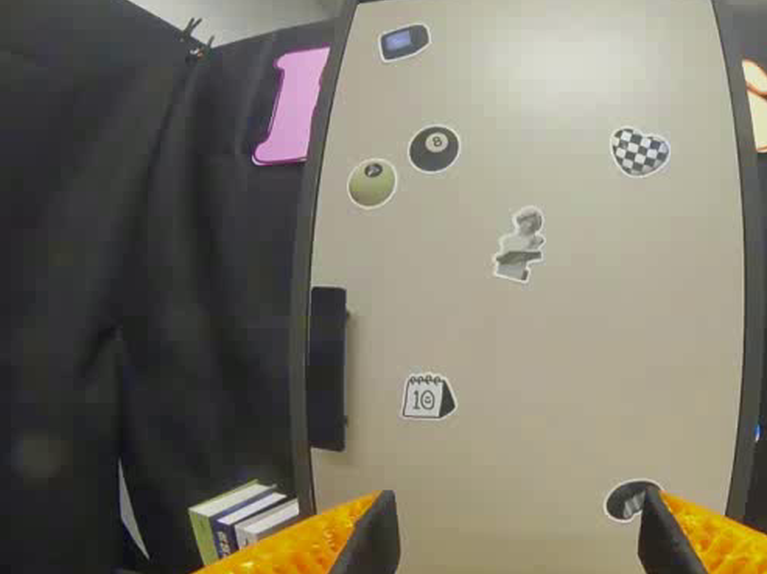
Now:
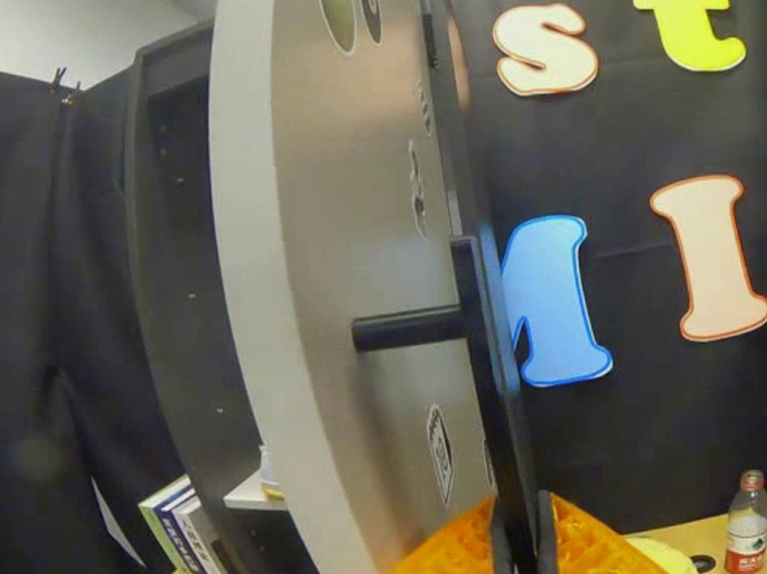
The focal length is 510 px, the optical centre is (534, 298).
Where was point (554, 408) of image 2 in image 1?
hidden
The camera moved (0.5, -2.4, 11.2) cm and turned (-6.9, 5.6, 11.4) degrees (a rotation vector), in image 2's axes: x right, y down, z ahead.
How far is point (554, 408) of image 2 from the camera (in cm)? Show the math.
Match in image 1: hidden, so can't triangulate
Depth by eye ≈ 77.9 cm
